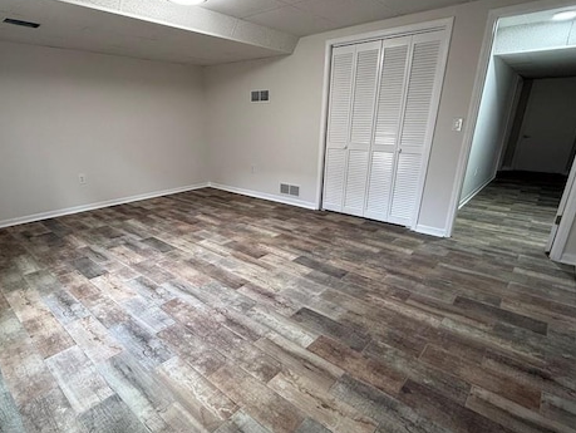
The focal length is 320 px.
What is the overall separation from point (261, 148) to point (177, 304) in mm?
3384

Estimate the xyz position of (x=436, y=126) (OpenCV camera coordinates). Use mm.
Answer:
(1535, -951, 3699)

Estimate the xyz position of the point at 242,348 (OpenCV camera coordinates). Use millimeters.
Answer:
(-283, 793, 1894)

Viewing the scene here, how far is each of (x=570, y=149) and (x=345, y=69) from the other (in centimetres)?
744

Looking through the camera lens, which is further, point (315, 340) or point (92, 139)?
point (92, 139)

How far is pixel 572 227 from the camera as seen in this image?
3271mm

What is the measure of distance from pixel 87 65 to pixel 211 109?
2062 millimetres

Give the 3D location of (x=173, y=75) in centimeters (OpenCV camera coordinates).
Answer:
(-185, -223, 505)

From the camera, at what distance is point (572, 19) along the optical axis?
4630 millimetres

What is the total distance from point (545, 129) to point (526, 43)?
4596 millimetres

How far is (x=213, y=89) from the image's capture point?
5484 mm

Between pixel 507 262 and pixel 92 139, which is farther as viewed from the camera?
pixel 92 139

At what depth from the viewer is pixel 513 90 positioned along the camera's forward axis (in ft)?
25.9

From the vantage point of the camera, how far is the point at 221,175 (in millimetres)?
5830

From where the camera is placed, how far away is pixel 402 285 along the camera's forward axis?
9.06 ft

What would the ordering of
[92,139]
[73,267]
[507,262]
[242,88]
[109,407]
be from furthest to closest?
[242,88]
[92,139]
[507,262]
[73,267]
[109,407]

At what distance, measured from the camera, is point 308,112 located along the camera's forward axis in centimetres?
458

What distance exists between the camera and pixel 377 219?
4360mm

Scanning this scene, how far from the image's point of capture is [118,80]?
14.2 feet

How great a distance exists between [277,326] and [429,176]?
2640mm

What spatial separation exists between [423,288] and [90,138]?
4368 mm

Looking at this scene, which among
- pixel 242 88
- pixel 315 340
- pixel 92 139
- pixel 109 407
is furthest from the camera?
pixel 242 88

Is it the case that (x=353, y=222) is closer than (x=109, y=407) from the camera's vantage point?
No
